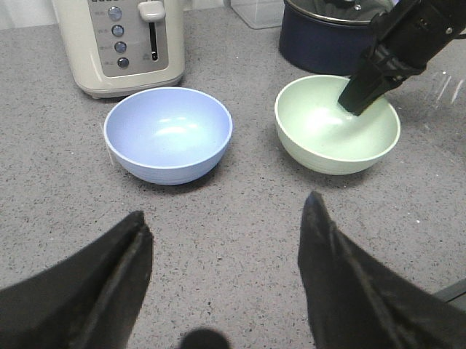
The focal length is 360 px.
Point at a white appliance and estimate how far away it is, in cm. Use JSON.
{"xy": [125, 43], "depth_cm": 43.1}
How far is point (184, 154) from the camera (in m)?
0.415
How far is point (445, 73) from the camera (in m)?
0.595
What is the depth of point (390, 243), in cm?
35.6
